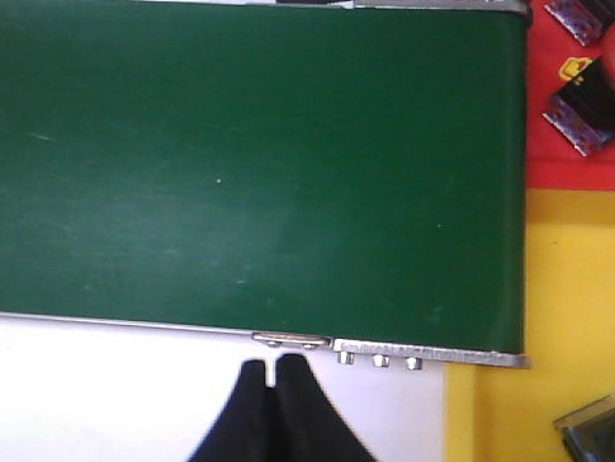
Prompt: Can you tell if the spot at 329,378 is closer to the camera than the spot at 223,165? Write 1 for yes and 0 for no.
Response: 0

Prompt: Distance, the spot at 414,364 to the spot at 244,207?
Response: roughly 98 millimetres

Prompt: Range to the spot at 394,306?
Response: roughly 261 millimetres

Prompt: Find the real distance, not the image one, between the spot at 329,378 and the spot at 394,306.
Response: roughly 81 millimetres

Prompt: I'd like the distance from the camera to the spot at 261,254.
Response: roughly 266 millimetres

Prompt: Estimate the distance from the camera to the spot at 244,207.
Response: roughly 271 millimetres

